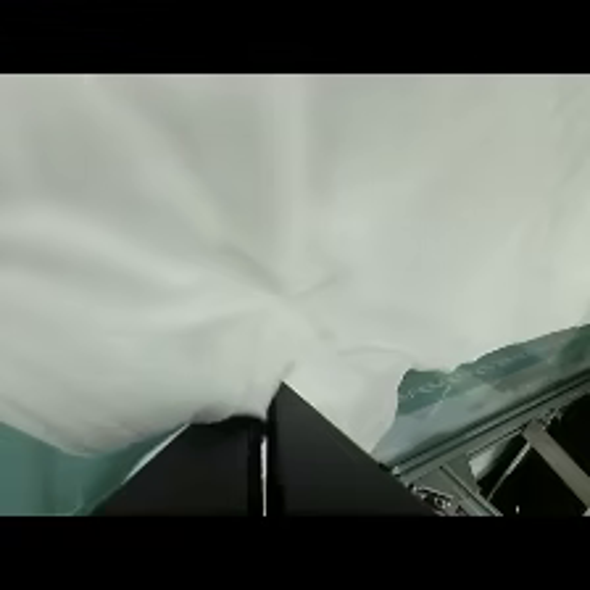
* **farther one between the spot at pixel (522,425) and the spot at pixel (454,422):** The spot at pixel (522,425)
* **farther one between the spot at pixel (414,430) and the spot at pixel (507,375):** The spot at pixel (507,375)
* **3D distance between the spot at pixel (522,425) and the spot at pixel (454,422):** 14cm
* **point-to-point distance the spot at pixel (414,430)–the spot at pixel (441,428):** 4cm
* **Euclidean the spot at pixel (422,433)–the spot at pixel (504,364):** 8cm
